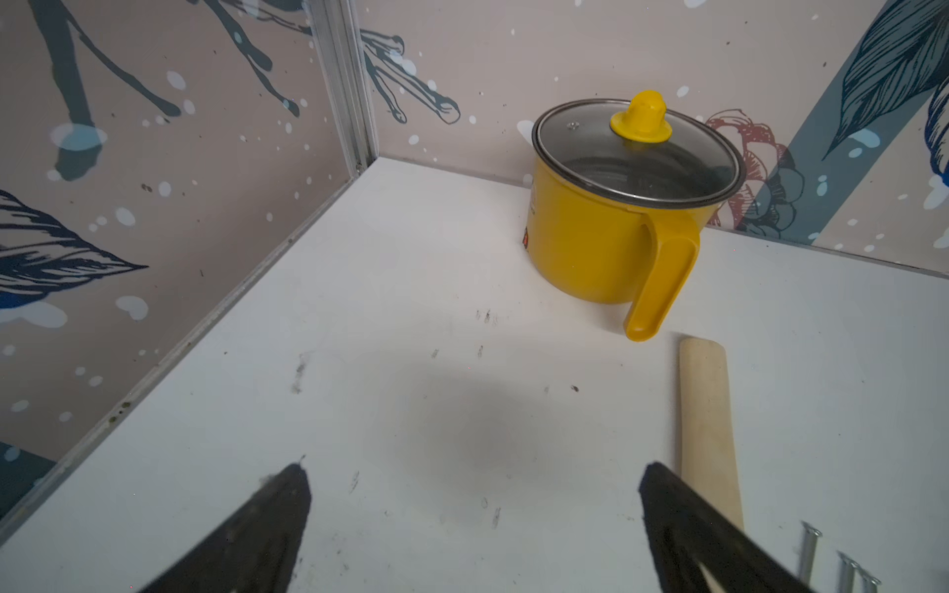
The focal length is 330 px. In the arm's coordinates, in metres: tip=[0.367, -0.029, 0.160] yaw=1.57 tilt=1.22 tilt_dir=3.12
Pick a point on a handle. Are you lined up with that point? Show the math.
Handle: pixel (706, 426)
Going straight down, the gripper lands at: (459, 553)
Gap right in the picture ≈ 0.175 m
Gap up in the picture ≈ 0.066 m
Picture right, in the arm's axes = (cos(yaw), sin(yaw)) = (cos(1.57), sin(1.57)) = (0.001, 1.000)
Picture up, in the arm's axes = (-sin(yaw), cos(yaw)) = (-1.000, 0.001)
Move = gap right × picture right + gap up × picture up = 0.175 × (0.001, 1.000) + 0.066 × (-1.000, 0.001) = (-0.066, 0.175) m
Goal = tip + move = (0.367, -0.029) + (-0.066, 0.175) = (0.301, 0.146) m
Length of the move = √((-0.066)² + 0.175²) = 0.187 m
Lined up (within 0.02 m)? 0.187 ≥ 0.02, so no
